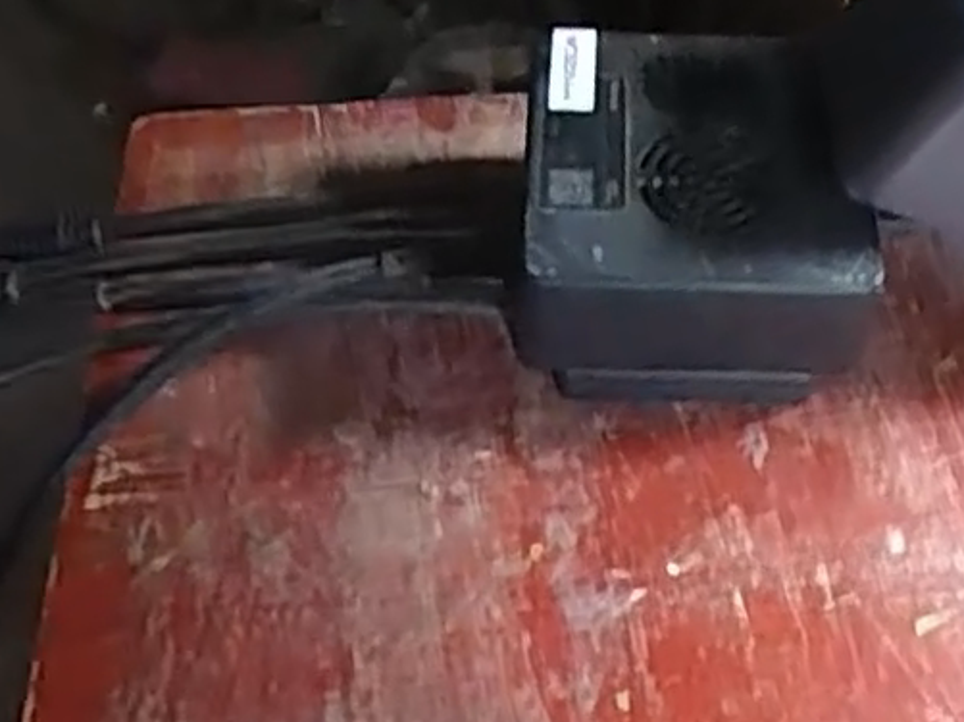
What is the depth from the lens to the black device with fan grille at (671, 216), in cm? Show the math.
Edges: (520, 218), (877, 218)
Physical span across the view: about 8.3 cm
Span in the image = 877 - 520 = 357 px
Focal length: about 1210 px
Depth = focal length * physical span / span in the image = 1210 * 8.3 / 357 = 28.1 cm
